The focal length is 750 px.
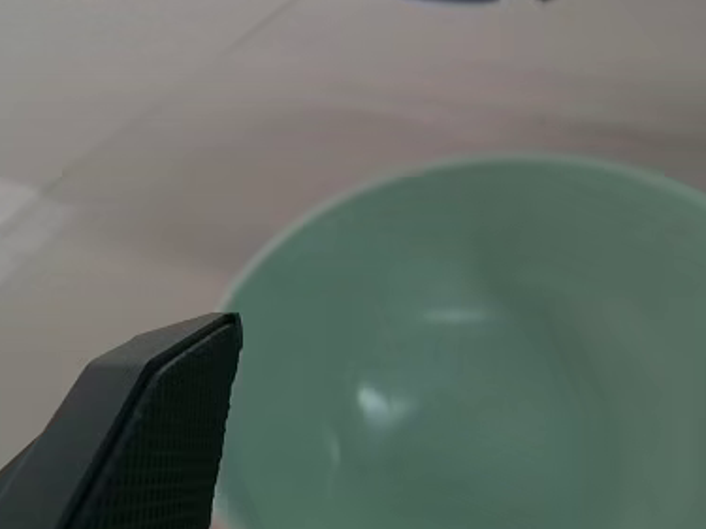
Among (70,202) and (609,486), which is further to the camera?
(70,202)

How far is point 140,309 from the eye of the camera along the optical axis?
28.4 centimetres

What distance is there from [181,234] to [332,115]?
0.367ft

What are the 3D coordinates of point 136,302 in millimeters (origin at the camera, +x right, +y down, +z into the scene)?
(-80, 14, 287)

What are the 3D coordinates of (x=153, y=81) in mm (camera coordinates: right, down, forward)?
(-113, -104, 437)

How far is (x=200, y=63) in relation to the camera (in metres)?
0.453

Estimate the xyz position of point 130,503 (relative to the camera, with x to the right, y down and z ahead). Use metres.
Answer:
(-0.020, 0.022, 0.068)

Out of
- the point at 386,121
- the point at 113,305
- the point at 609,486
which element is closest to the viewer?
the point at 609,486

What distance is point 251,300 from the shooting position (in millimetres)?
188

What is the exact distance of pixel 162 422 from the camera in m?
0.076

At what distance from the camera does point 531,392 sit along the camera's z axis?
0.214 meters

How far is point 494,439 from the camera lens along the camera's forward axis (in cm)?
20.5

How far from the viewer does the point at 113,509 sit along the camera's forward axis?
66 mm

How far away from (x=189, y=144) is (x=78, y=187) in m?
0.056

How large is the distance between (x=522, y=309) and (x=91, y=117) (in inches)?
11.13

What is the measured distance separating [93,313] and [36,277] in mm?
37

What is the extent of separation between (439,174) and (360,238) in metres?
0.028

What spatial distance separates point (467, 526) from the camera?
0.186 metres

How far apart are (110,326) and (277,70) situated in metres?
0.211

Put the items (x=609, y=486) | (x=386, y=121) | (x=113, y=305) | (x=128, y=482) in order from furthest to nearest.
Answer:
1. (x=386, y=121)
2. (x=113, y=305)
3. (x=609, y=486)
4. (x=128, y=482)

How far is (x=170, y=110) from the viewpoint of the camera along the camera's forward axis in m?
0.407

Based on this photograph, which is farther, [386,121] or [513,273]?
[386,121]
